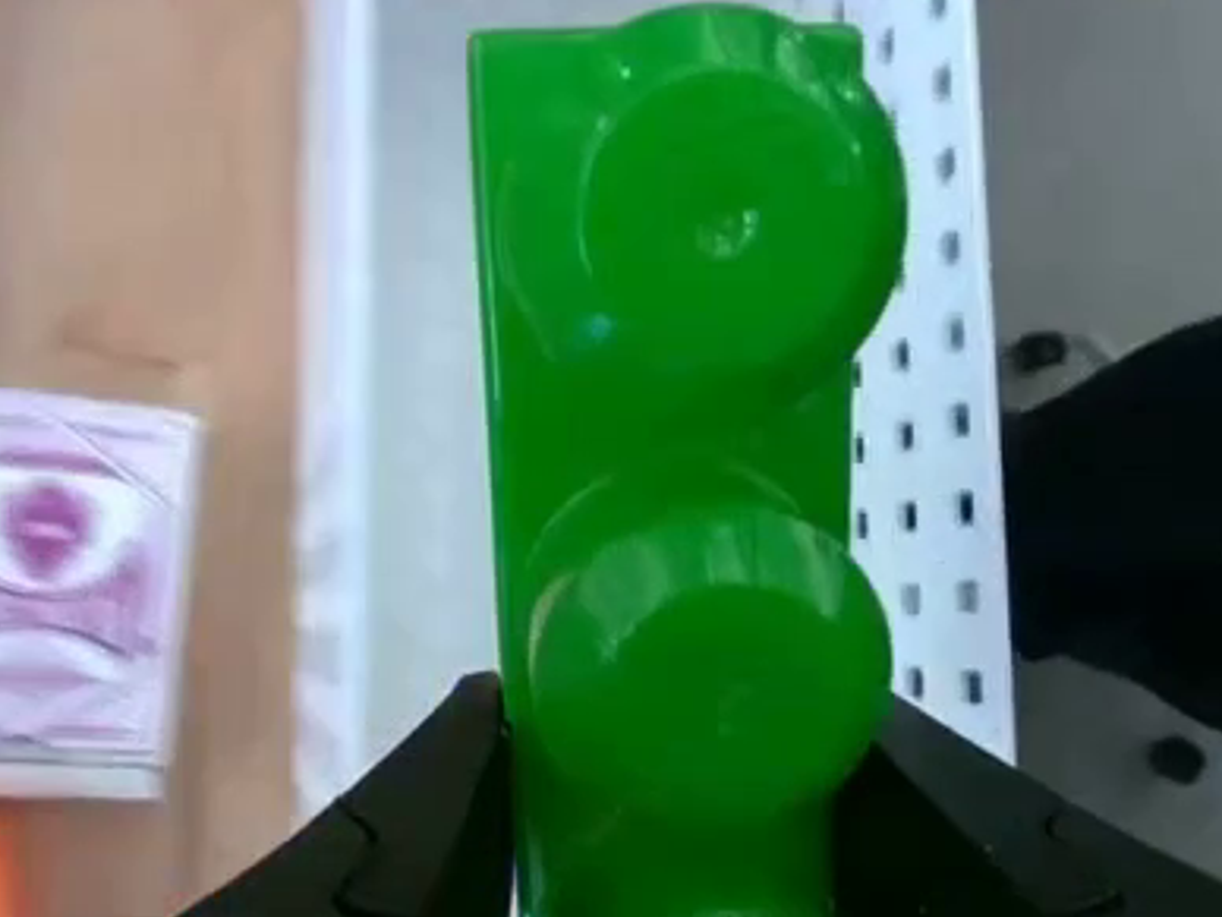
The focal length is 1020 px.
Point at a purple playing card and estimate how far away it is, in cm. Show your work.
Position in the image: (26, 590)
Opposite edges: (11, 794), (51, 393)
Size in the image = √((51 − 11)² + (794 − 393)²) = 403 px
Real size ≈ 9.8 cm
Depth = focal length × real size ÷ size in the image = 1020 × 9.8 ÷ 403 = 24.8 cm
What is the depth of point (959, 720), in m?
0.222
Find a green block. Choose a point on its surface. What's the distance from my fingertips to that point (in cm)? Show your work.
Where the fingertips would meet: pixel (669, 714), depth ≈ 11.0 cm
Green block: pixel (697, 559), depth ≈ 7.4 cm
Ahead = object depth − fingertip depth = 7.4 − 11.0 = -3.6 cm
Right of the fingertips ≈ -0.1 cm
Down from the fingertips ≈ -1.7 cm
Total distance = √(ahead² + right² + down²) = √((-3.6)² + (-0.1)² + (-1.7)²) = 4.0 cm
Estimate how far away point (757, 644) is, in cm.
7.4
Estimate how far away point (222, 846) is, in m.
0.273
